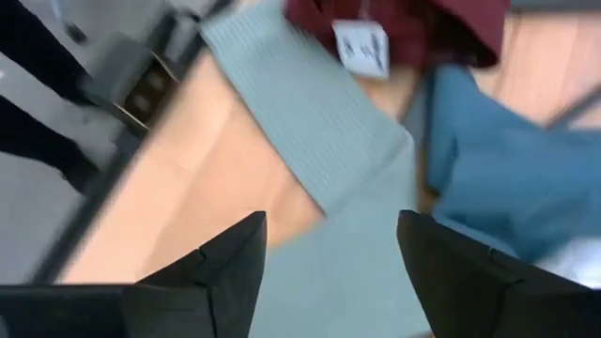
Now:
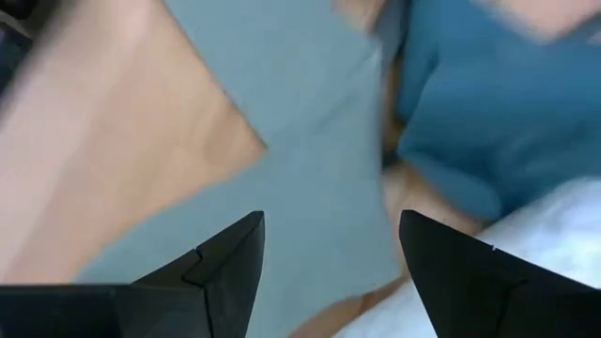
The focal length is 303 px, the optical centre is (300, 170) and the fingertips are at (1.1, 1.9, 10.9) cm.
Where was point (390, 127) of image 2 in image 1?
[423, 197]
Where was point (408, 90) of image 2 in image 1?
[436, 167]
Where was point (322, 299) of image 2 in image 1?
out of view
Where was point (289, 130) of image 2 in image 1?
[342, 199]
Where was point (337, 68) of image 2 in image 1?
[378, 150]
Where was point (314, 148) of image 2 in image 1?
[364, 215]
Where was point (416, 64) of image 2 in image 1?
[441, 146]
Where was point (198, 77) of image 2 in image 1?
[267, 156]
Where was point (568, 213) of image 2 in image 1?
[580, 264]
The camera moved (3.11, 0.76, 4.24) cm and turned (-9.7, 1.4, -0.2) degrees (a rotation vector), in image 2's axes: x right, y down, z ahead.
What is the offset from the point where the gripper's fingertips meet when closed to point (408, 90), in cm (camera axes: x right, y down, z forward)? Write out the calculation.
Match in image 1: (436, 167)
Lens distortion: small
Without the rotation = (436, 167) rotated by (9.7, -1.4, 0.2) degrees = (429, 116)
Shift in y = 116 - 90 = 26 px
Pixels from centre = 116 - 170 = -54 px
Depth = (focal length * move down - pixels from centre * move ahead) / shift = (303 * 0.76 - (-54) * 4.24) / 26 = (230.28 - (-228.96)) / 26 = 459.24 / 26 = 17.7 cm
Right of the camera = (x - centre x) * depth / focal length = (408 - 300) * 17.7 / 303 = 6.3 cm
Down from the camera = (y - centre y) * depth / focal length = (90 - 170) * 17.7 / 303 = -4.7 cm
From the fingertips = (right, down, depth) - fingertips = (6.3, -4.7, 17.7) - (1.1, 1.9, 10.9) = (5.2, -6.6, 6.8) cm
Between the fingers? no
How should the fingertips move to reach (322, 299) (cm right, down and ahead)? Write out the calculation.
Match in image 1: out of view, so can't triangulate
Depth: about 17.4 cm
Right of the camera = (x - centre x) * depth / focal length = (322 - 300) * 17.4 / 303 = 1.3 cm
Down from the camera = (y - centre y) * depth / focal length = (299 - 170) * 17.4 / 303 = 7.4 cm
From the fingertips = (right, down, depth) - fingertips = (1.3, 7.4, 17.4) - (1.1, 1.9, 10.9) = (0.2, 5.5, 6.5) cm
Between the fingers? no
